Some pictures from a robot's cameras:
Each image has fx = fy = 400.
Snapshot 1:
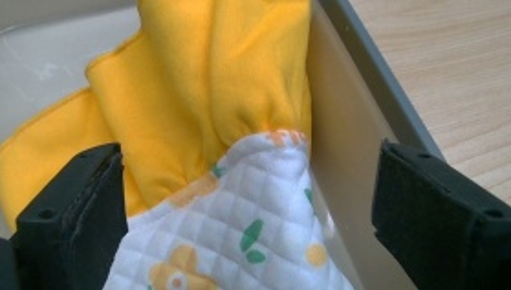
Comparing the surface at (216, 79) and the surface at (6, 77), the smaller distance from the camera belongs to the surface at (216, 79).
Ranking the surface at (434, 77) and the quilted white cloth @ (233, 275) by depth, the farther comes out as the surface at (434, 77).
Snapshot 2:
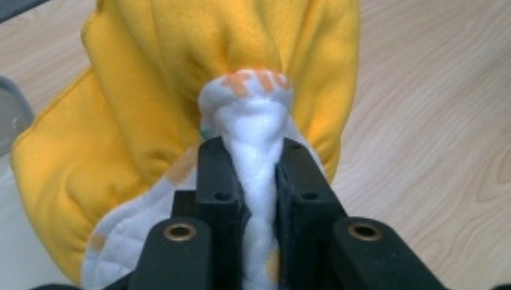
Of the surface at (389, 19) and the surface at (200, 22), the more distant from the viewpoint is the surface at (389, 19).
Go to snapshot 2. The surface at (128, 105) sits 14.1 centimetres from the camera.
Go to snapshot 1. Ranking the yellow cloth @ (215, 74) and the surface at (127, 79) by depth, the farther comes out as the surface at (127, 79).
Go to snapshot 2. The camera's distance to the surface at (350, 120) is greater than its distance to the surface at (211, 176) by 29.6 centimetres.
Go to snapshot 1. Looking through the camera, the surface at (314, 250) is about 12.5 centimetres away.
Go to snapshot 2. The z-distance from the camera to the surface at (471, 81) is 41.5 centimetres.
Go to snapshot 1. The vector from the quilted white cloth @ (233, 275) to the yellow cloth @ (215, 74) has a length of 7.1 centimetres.
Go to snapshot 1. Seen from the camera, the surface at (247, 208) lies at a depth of 13.8 centimetres.
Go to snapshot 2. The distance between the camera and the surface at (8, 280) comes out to 28.4 centimetres.
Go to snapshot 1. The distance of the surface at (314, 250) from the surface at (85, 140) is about 12.2 centimetres.
